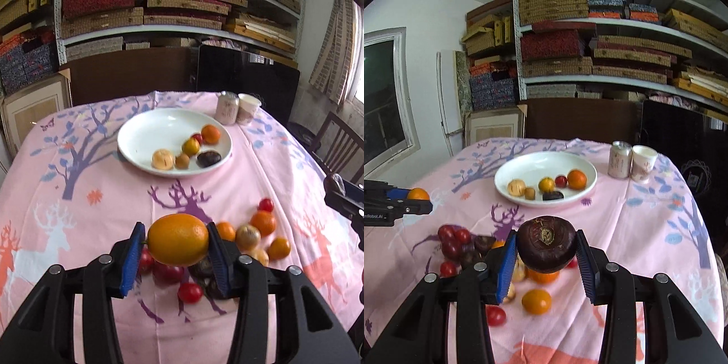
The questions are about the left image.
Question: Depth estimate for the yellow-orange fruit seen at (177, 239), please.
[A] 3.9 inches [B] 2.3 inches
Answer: [A] 3.9 inches

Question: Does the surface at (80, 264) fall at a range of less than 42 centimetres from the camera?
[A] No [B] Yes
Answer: [B] Yes

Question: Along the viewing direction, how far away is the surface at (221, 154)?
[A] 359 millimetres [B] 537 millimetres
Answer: [A] 359 millimetres

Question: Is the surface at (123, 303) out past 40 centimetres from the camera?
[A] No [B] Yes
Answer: [A] No

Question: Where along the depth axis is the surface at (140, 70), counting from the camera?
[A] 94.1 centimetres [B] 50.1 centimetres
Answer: [A] 94.1 centimetres

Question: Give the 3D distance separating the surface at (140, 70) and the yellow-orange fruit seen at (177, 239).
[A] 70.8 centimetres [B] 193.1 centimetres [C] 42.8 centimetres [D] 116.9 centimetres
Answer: [D] 116.9 centimetres

